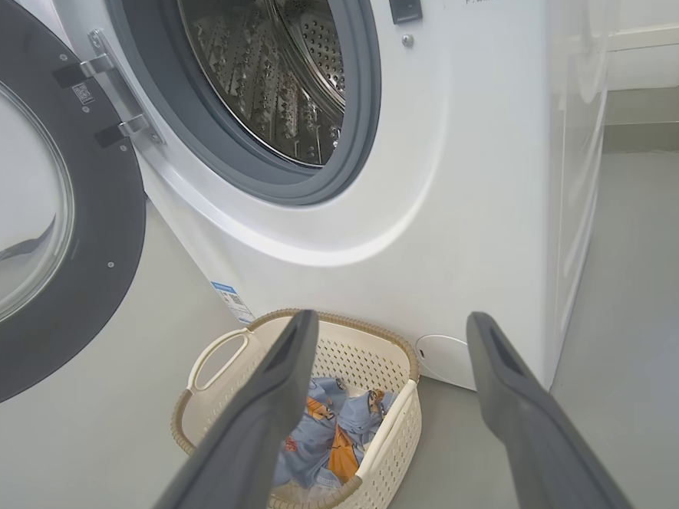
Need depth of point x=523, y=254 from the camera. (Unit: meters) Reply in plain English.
The distance between the lens and point x=523, y=254 is 0.305 m.
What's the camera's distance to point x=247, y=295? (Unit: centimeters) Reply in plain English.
The z-distance from the camera to point x=247, y=295 is 66.3 cm.
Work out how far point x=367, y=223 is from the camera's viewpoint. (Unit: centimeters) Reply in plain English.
The camera sees point x=367, y=223 at a depth of 41.5 cm.
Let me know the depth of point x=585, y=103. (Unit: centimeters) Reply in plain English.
The depth of point x=585, y=103 is 35.5 cm.
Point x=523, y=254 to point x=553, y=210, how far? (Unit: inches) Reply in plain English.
From point x=523, y=254 to point x=553, y=210 it is 1.7 in.
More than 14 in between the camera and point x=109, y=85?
Yes
